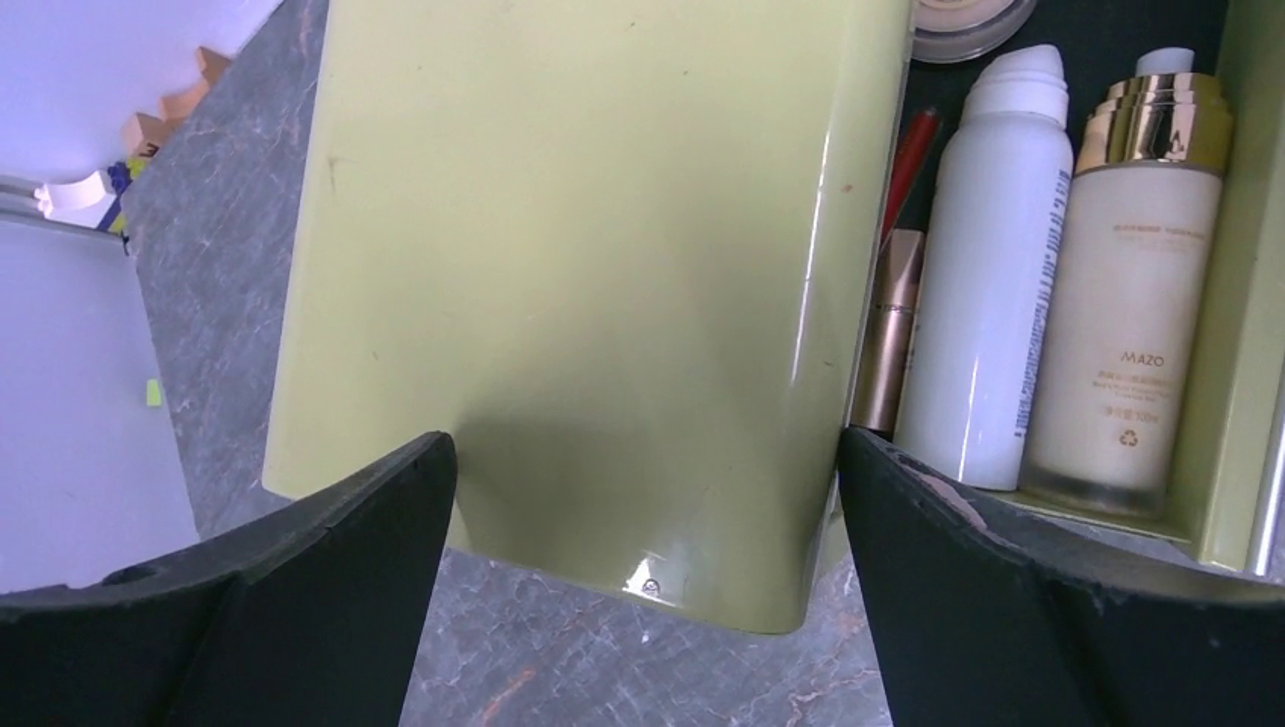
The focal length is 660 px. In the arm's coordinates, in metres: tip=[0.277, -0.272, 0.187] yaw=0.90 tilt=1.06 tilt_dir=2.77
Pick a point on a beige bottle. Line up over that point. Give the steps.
Beige bottle: pixel (1158, 135)
Spot straight below the gripper: (644, 447)
Gap right in the picture ≈ 0.124 m
Gap up in the picture ≈ 0.097 m
Picture right, in the arm's axes = (cos(yaw), sin(yaw)) = (cos(0.90), sin(0.90)) = (0.622, 0.783)
Picture up, in the arm's axes = (-sin(yaw), cos(yaw)) = (-0.783, 0.622)
Move = gap right × picture right + gap up × picture up = 0.124 × (0.622, 0.783) + 0.097 × (-0.783, 0.622) = (0.001, 0.157) m
Goal = tip + move = (0.277, -0.272) + (0.001, 0.157) = (0.278, -0.115) m
Length of the move = √(0.001² + 0.157²) = 0.157 m
Lined up already (within 0.02 m)? 0.157 ≥ 0.02, so no
